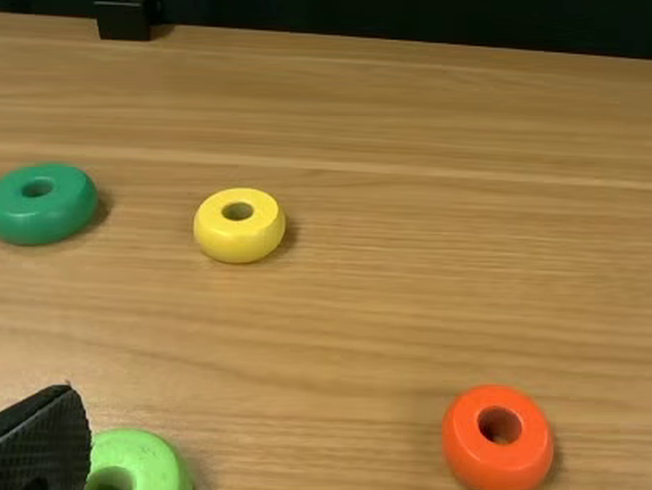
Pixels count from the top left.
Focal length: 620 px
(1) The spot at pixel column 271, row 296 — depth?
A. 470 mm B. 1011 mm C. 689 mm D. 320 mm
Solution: D
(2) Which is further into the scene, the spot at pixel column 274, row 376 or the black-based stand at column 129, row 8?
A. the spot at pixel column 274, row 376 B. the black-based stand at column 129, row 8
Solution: B
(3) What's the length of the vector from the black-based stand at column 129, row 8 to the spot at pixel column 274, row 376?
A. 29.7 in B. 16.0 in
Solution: B
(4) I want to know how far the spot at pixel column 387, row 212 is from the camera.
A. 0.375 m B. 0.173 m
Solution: A
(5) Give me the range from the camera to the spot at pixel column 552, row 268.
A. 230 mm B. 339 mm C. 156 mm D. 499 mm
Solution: B
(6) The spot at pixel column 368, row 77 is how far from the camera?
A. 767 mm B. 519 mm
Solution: B
